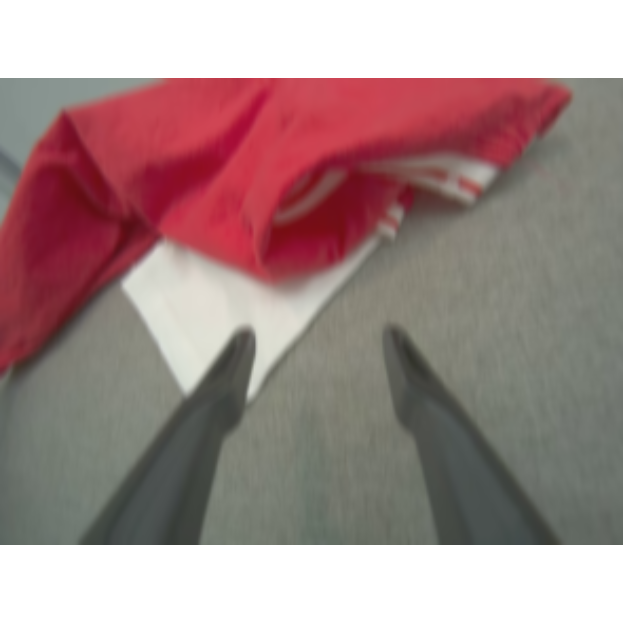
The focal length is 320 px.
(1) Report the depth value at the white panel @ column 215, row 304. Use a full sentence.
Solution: From where the picture was taken, the white panel @ column 215, row 304 is about 172 mm away.
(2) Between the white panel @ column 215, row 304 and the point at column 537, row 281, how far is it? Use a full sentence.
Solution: The distance of the point at column 537, row 281 from the white panel @ column 215, row 304 is about 146 mm.
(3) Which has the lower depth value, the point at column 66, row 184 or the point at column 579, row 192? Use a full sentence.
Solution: In the depth comparison of the point at column 66, row 184 and the point at column 579, row 192, the closer one is the point at column 579, row 192.
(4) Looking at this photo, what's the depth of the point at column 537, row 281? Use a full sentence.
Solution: From the lens, the point at column 537, row 281 is about 120 mm away.
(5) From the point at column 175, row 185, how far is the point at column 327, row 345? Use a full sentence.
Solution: The point at column 175, row 185 and the point at column 327, row 345 sit about 138 mm from each other.
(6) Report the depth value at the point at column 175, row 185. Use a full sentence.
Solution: In camera coordinates, the point at column 175, row 185 has a depth of 192 mm.
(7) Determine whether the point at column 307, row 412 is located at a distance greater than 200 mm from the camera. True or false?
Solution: False.
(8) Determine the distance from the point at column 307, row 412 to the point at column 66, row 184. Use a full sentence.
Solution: Measured point to point, the point at column 307, row 412 and the point at column 66, row 184 are 208 mm apart.
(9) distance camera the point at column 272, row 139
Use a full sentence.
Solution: The point at column 272, row 139 is at a depth of 149 mm.
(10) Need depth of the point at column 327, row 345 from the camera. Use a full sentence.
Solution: From where the picture was taken, the point at column 327, row 345 is about 142 mm away.
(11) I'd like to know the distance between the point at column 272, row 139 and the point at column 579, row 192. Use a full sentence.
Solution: The distance of the point at column 272, row 139 from the point at column 579, row 192 is about 134 mm.
